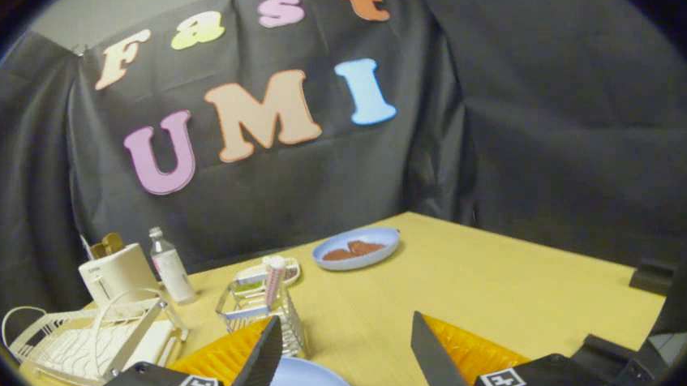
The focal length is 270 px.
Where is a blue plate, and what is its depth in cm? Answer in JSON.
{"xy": [373, 235], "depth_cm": 63.3}
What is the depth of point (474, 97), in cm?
80.4
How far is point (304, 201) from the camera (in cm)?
91.3
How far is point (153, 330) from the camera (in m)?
0.32
